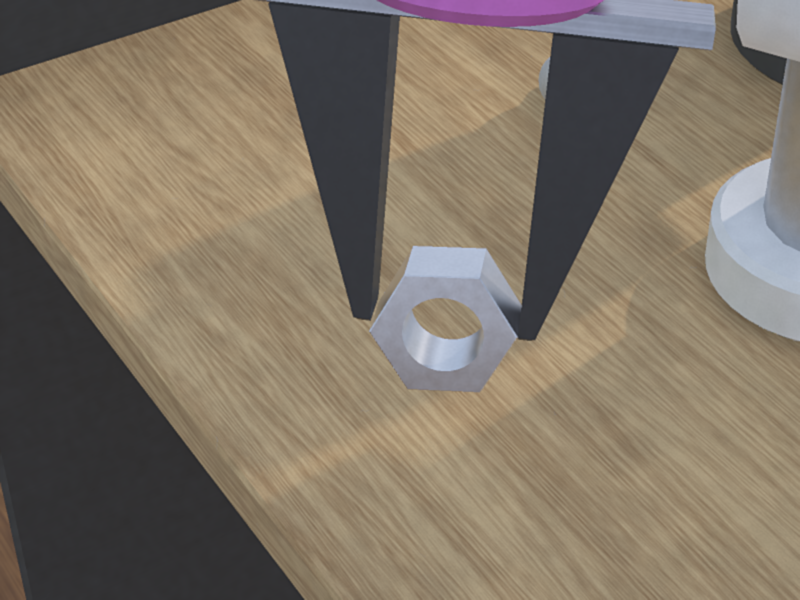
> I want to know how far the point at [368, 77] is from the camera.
~0.400 meters
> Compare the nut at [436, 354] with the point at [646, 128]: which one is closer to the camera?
the nut at [436, 354]
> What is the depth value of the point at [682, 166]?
~0.935 meters
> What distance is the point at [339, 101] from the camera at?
~0.404 meters
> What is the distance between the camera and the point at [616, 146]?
~0.400 meters
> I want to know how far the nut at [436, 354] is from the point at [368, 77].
~0.078 meters
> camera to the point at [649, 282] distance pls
~0.859 meters
